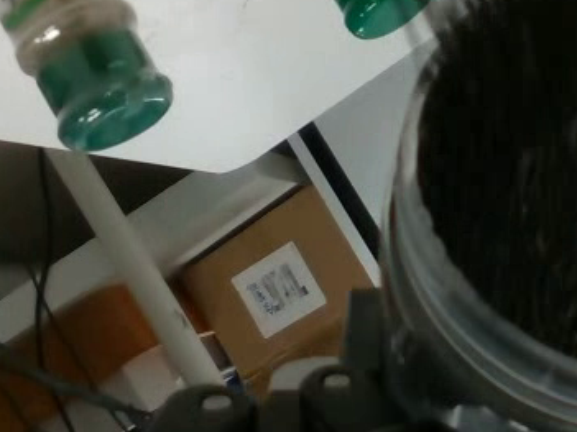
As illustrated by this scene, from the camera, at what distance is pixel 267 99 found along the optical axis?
0.685m

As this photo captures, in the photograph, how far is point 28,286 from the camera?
129.9 centimetres

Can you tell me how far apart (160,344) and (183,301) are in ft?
0.507

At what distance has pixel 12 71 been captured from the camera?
469mm

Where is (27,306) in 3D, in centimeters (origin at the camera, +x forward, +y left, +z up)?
(130.1, 32.8, -11.4)

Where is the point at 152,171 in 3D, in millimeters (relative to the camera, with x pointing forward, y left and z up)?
(1345, 180, 59)

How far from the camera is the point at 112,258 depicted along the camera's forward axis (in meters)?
1.203

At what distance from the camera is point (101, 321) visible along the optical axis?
1.268 m

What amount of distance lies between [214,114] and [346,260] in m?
0.674

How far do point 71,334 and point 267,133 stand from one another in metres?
0.629

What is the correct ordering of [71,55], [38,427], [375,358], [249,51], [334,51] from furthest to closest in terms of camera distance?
[38,427], [334,51], [249,51], [71,55], [375,358]

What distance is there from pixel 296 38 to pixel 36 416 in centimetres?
87.4

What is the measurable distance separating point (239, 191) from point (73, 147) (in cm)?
89.4

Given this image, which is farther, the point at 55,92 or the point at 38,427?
the point at 38,427

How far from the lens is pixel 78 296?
1275 millimetres

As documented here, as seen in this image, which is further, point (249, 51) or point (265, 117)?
point (265, 117)

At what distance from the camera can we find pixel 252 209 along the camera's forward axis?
131.4 centimetres

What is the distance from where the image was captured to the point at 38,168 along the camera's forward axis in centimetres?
130.0

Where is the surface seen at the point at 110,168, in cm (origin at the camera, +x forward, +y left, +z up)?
(136.0, 23.6, 6.4)

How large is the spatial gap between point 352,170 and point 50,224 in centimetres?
49.5

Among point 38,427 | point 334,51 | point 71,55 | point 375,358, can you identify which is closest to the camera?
point 375,358

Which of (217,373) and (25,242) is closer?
(217,373)

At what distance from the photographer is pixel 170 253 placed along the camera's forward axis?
1306 mm
